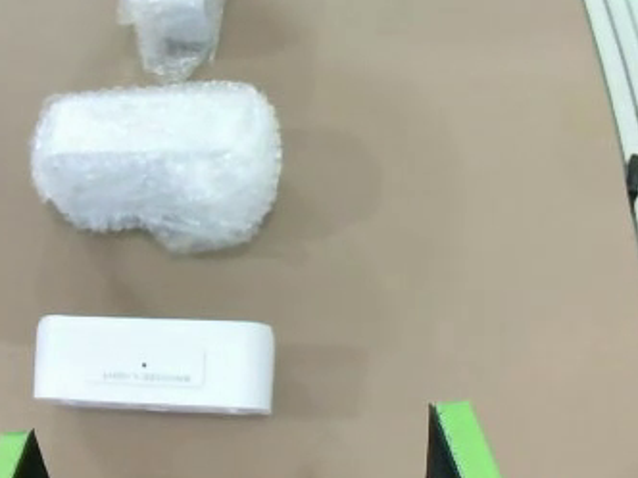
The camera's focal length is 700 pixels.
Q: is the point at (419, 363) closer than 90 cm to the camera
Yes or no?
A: Yes
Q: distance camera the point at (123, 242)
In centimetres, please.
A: Seen from the camera, the point at (123, 242) lies at a depth of 46.1 cm.
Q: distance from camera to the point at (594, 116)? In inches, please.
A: In camera coordinates, the point at (594, 116) has a depth of 20.2 in.
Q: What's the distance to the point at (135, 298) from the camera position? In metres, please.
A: The point at (135, 298) sits 0.448 m from the camera.
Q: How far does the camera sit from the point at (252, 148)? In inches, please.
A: The point at (252, 148) is at a depth of 15.6 in.
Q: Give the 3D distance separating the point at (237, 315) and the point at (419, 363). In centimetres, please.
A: The direct distance between the point at (237, 315) and the point at (419, 363) works out to 12.2 cm.
